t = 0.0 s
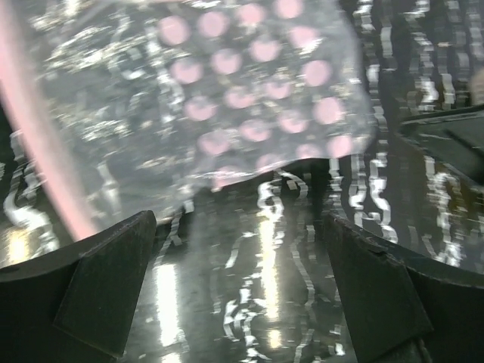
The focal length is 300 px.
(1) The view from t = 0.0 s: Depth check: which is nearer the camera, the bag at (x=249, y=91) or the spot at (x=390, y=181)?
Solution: The bag at (x=249, y=91), it seems.
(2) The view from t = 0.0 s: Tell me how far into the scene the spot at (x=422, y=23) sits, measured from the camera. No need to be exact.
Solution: Approximately 481 mm.
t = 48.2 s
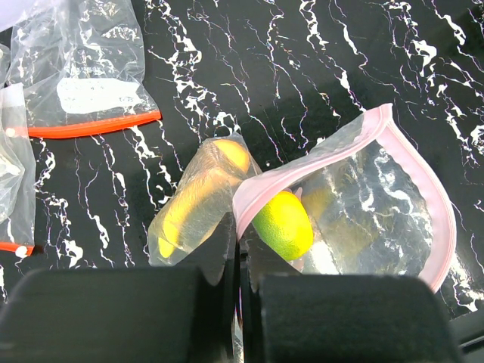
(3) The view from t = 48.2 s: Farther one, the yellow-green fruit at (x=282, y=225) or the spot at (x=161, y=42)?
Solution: The spot at (x=161, y=42), I'd say.
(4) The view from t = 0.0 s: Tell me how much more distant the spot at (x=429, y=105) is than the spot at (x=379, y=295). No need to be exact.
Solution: Around 377 mm, I think.
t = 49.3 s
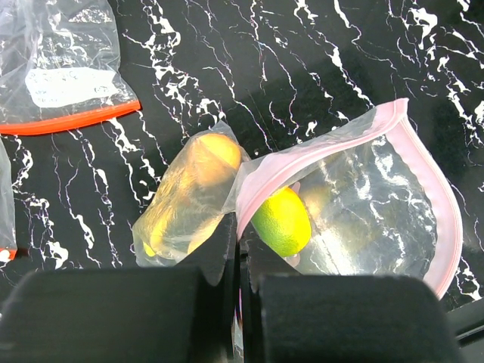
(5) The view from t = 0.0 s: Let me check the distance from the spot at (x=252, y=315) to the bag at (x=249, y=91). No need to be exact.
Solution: My estimate is 228 mm.
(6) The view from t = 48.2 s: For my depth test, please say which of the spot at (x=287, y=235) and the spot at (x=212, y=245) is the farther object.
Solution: The spot at (x=287, y=235) is the farther one.
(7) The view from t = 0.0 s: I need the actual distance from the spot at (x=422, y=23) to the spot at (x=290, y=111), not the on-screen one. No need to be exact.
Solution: Roughly 367 mm in a straight line.
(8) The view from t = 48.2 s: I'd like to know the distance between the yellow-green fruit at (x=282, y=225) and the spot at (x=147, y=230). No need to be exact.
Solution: Close to 294 mm.
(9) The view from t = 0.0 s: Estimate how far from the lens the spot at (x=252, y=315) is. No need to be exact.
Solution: Looks like 299 mm.
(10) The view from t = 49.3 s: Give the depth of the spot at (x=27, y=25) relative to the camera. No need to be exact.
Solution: Roughly 437 mm.
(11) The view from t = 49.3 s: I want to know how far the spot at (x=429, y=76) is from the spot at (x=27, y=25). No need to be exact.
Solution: I'd say 578 mm.
